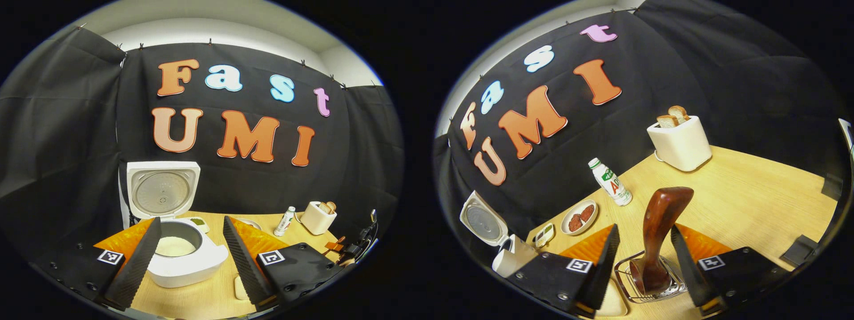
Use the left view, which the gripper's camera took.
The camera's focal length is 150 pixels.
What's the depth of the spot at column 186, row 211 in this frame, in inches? 20.0 inches.
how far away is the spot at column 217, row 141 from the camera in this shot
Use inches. 32.5 inches.
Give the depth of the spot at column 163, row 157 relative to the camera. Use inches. 34.4 inches.
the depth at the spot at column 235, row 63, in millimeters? 723 millimeters.
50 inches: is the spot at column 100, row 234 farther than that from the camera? No.
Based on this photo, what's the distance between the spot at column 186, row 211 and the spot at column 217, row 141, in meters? 0.483 meters.
